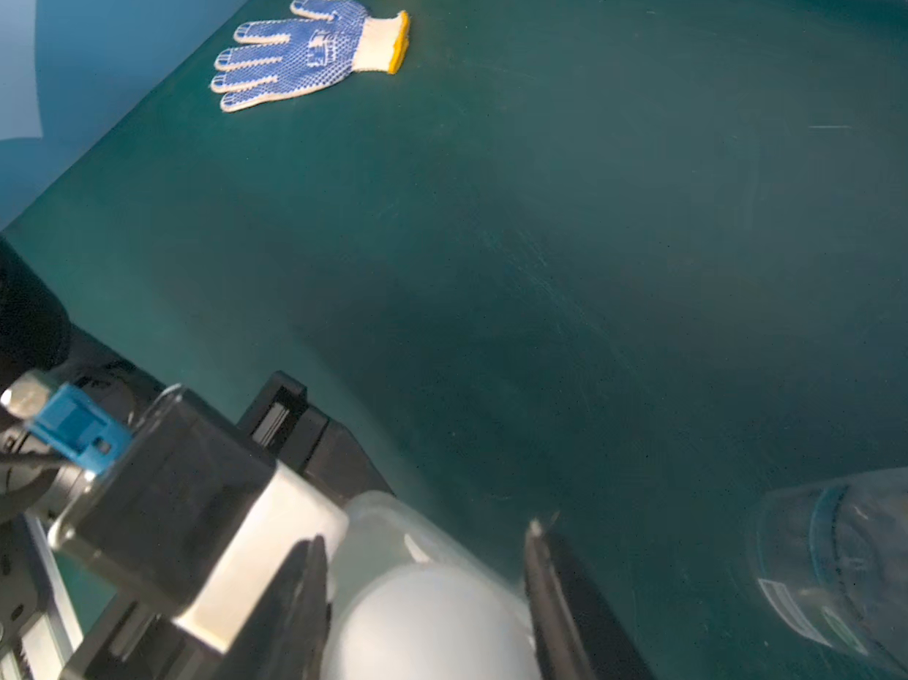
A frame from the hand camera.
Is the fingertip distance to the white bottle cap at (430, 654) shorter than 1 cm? no
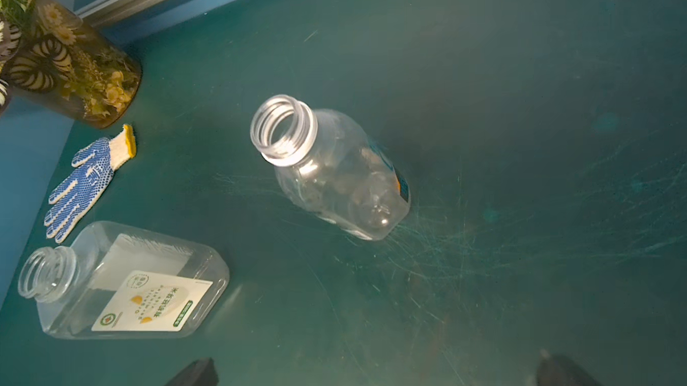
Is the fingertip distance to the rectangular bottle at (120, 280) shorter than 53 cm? yes
